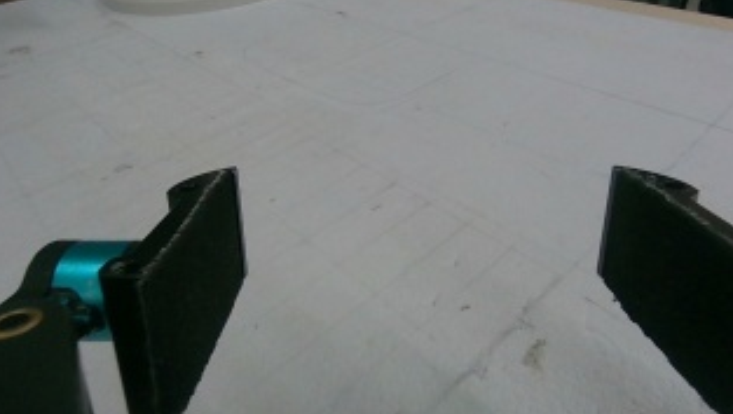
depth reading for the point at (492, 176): 21.3cm
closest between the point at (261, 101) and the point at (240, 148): the point at (240, 148)
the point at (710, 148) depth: 21.7cm
